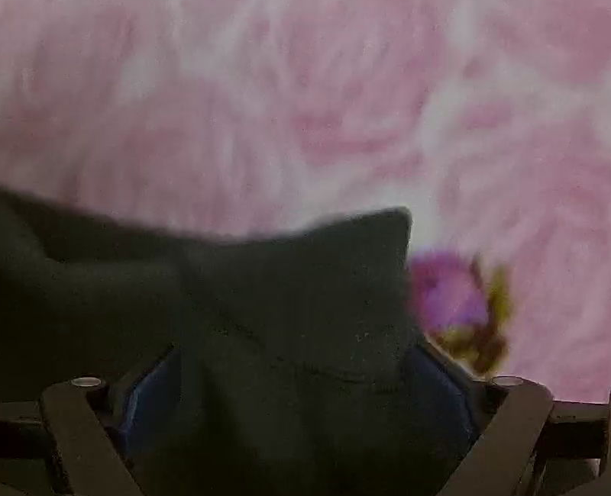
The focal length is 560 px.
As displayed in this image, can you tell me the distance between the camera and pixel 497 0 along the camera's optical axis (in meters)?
0.235

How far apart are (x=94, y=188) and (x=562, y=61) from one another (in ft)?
0.726

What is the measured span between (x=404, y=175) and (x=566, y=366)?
0.100 metres

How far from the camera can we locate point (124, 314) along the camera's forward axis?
19.6cm

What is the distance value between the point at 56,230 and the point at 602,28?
0.266 meters

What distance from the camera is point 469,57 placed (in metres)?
0.231

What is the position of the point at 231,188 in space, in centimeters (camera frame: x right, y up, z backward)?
(-3.1, 2.5, -23.9)

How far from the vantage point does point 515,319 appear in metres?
0.205

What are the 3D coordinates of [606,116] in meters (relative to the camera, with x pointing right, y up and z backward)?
(0.128, 0.054, -0.212)

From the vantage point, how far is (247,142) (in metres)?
0.242

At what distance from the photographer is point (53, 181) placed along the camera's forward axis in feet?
0.849

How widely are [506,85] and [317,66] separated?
0.276 ft

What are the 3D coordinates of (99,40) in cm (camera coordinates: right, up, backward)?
(-11.0, 11.1, -27.6)

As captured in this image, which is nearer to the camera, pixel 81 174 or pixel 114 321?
pixel 114 321

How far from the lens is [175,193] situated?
0.797 feet

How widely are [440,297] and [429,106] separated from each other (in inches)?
3.14

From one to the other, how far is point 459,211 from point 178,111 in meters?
0.134

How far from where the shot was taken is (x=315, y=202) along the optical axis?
0.230 metres

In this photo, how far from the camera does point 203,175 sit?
24.3 cm

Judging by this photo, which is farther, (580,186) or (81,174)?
(81,174)
